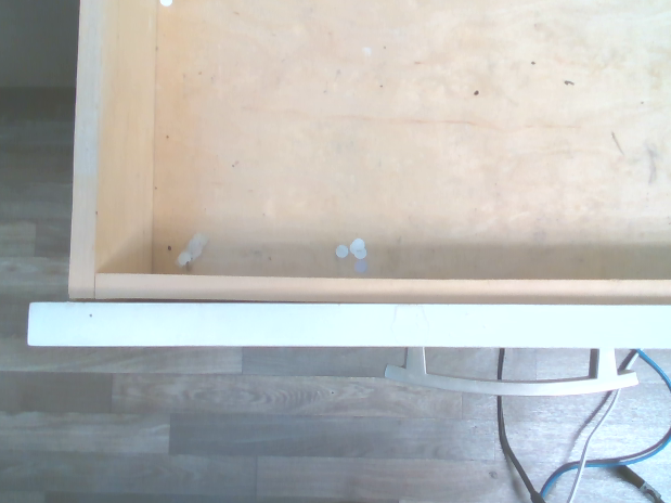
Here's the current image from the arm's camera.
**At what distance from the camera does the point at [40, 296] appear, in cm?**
112.6 centimeters

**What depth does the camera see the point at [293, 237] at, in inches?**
14.8 inches

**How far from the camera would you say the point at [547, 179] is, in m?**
0.384 meters

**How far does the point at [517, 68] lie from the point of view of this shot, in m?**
0.389 meters

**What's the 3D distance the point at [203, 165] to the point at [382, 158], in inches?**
4.1 inches

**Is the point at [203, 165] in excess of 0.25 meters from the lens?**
yes

